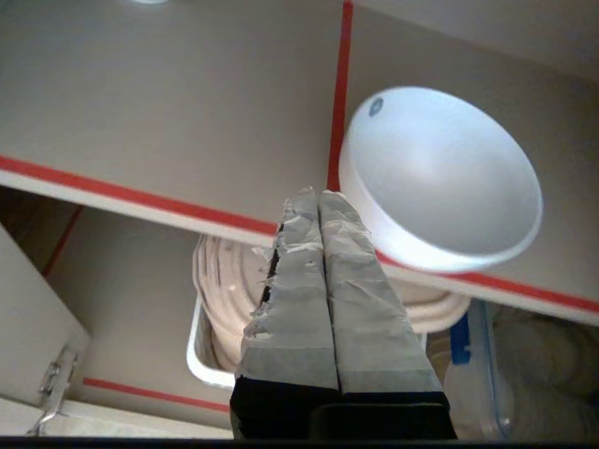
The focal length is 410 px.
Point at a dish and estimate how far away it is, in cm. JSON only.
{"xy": [438, 181], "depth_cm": 26.2}
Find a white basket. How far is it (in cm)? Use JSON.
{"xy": [196, 353], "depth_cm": 41.5}
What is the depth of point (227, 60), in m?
0.31
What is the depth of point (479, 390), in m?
0.47
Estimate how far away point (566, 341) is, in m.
0.52
